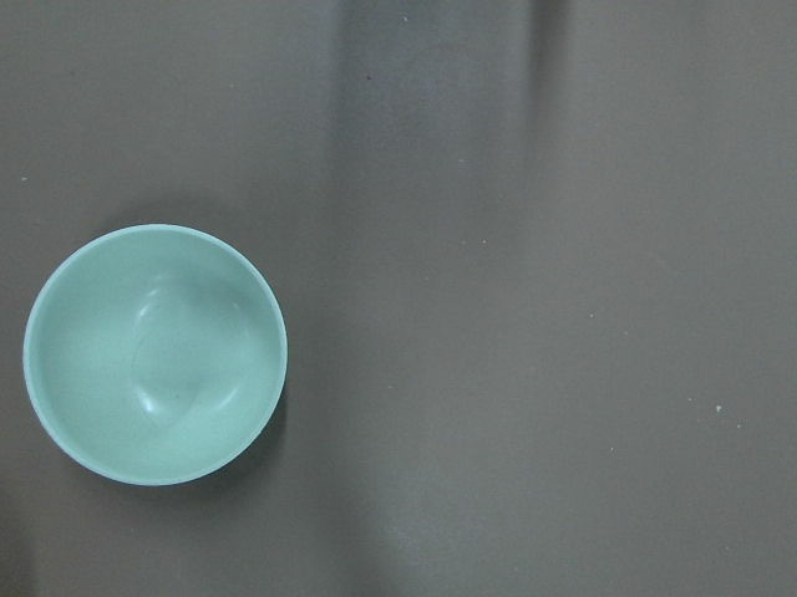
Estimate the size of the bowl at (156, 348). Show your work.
True size ≈ 13.2 cm
Edge pixels: (24, 354), (285, 354)
Size in pixels = 285 - 24 = 261 px
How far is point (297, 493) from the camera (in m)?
0.353
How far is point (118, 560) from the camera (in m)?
0.347
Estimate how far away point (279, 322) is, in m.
0.305
